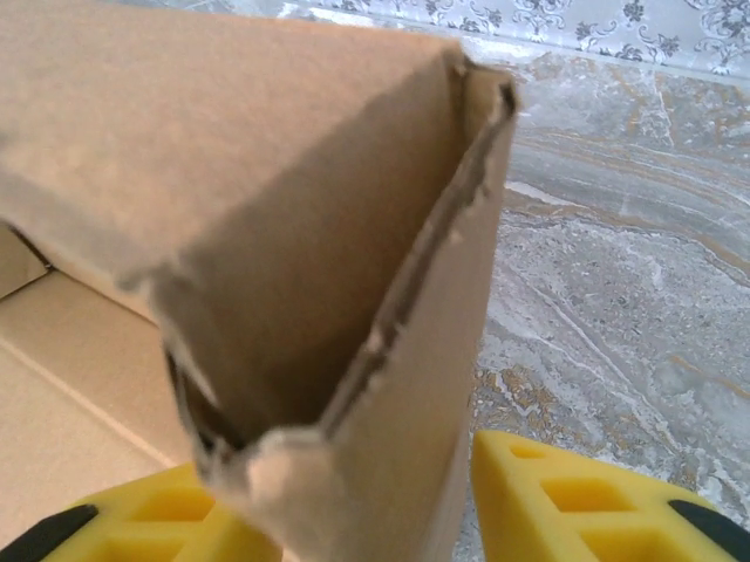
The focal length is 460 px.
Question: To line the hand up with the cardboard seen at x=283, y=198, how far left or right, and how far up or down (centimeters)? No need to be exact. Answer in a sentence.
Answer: In the plane perpendicular to the gripper's axis, the tool must move to align with the cardboard seen at x=283, y=198 by 1 centimetre left and 5 centimetres up.

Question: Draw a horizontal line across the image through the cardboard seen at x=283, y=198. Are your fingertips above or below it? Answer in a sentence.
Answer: The fingertips appear below the cardboard seen at x=283, y=198 in the image.

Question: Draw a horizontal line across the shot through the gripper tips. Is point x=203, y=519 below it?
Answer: Yes.

